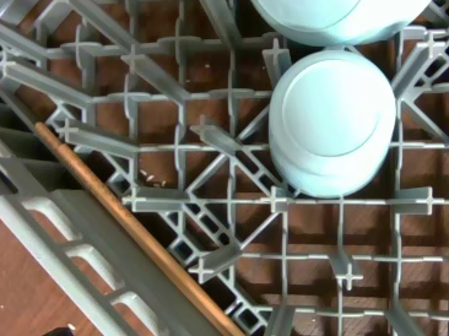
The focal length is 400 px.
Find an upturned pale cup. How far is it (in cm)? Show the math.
Position in the image: (331, 119)
Endpoints: (269, 123), (394, 123)
Size in pixels = 394 - 269 = 125 px
True size ≈ 5.6 cm
Depth = focal length × true size / size in pixels = 400 × 5.6 / 125 = 17.9 cm
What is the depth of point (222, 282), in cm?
29.4
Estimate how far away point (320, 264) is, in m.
0.289
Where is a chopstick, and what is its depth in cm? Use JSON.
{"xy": [168, 261], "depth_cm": 27.6}
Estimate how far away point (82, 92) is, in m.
0.281
